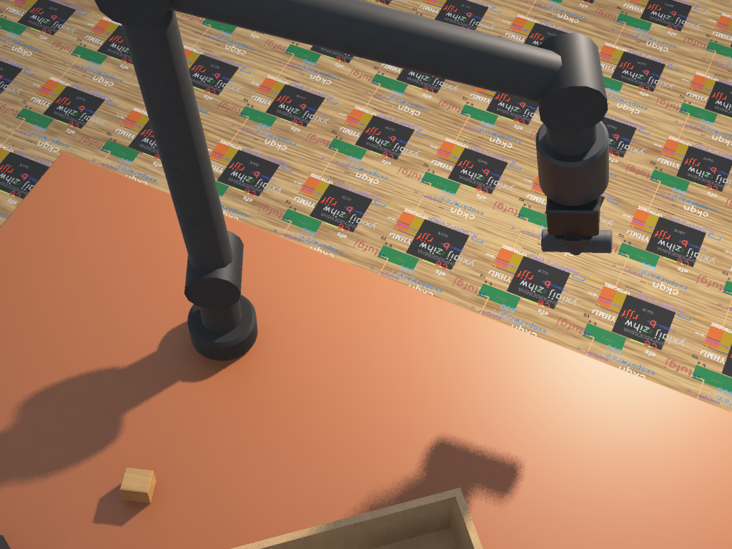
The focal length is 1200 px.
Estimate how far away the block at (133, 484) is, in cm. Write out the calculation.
Real size ~ 3.2 cm
Edges: (121, 483), (153, 487)
Size in the image = sqrt((153 - 121)**2 + (487 - 483)**2) = 32 px
Depth = focal length * real size / size in the image = 1200 * 3.2 / 32 = 120.0 cm
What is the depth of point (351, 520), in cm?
112.5
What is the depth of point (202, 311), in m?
1.271
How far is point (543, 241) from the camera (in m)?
1.196
